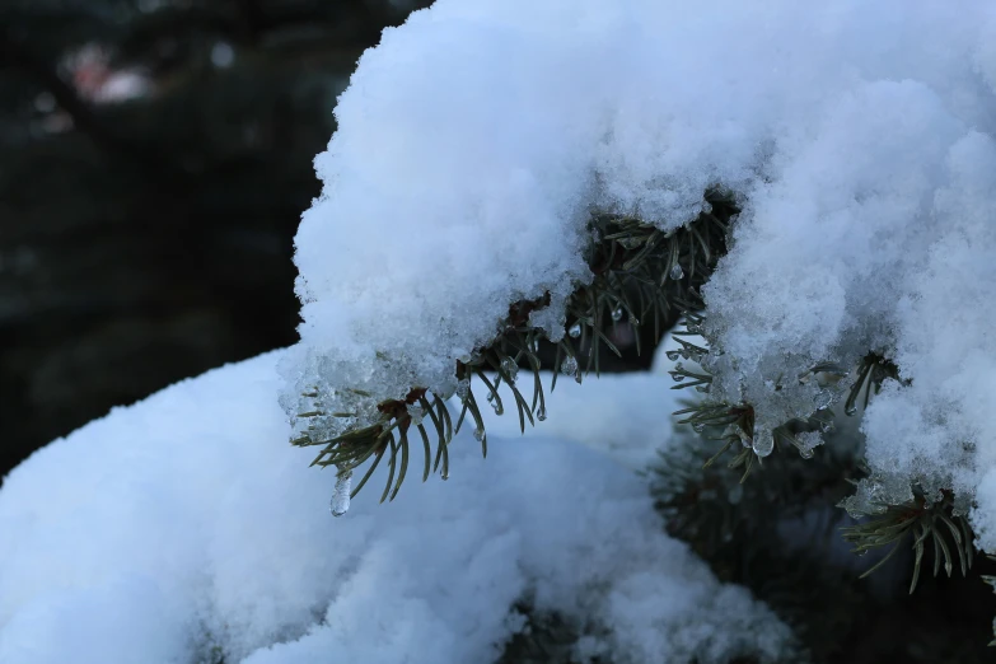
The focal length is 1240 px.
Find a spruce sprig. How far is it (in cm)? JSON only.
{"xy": [593, 311], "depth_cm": 34.3}
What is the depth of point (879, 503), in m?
0.32
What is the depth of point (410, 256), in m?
0.31
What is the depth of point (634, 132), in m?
0.32
